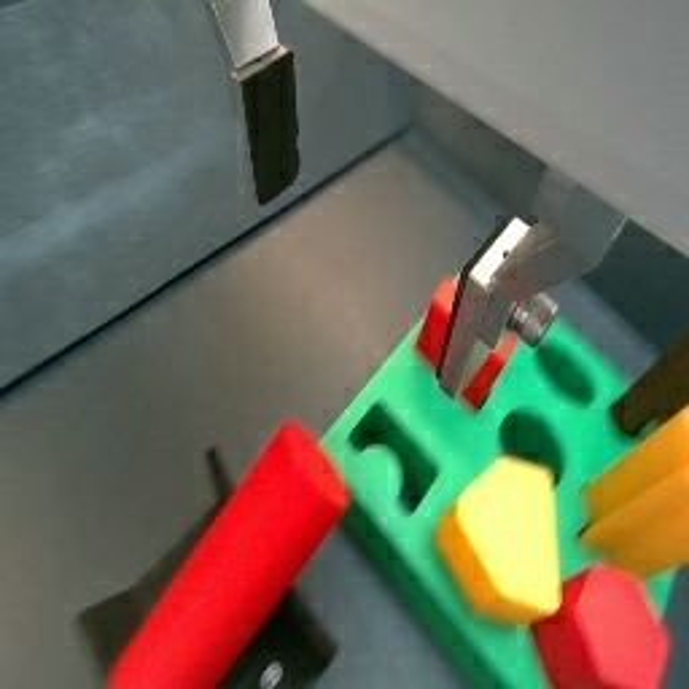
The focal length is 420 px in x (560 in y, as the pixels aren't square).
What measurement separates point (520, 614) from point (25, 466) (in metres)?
0.358

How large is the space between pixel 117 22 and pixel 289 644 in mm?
417

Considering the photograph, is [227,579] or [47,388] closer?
[227,579]

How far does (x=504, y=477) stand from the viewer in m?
0.256

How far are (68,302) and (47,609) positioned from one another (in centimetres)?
18.4

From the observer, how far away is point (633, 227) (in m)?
0.432

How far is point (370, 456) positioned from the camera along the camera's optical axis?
1.006 feet

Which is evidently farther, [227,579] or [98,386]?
[98,386]

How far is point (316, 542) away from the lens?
218mm

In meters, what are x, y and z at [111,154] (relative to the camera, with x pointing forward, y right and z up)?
(0.375, -0.203, 0.128)

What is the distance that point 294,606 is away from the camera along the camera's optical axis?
251 mm

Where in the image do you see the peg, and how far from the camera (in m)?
[243, 553], 0.212 m

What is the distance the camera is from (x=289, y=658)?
0.924 feet

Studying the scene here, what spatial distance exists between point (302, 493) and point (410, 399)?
147mm

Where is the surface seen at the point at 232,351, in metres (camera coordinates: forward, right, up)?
(0.388, -0.096, -0.005)

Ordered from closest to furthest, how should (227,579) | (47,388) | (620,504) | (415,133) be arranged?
(227,579)
(620,504)
(47,388)
(415,133)

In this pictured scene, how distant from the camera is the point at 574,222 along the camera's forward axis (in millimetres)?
95

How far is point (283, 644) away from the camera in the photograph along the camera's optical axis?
284 mm
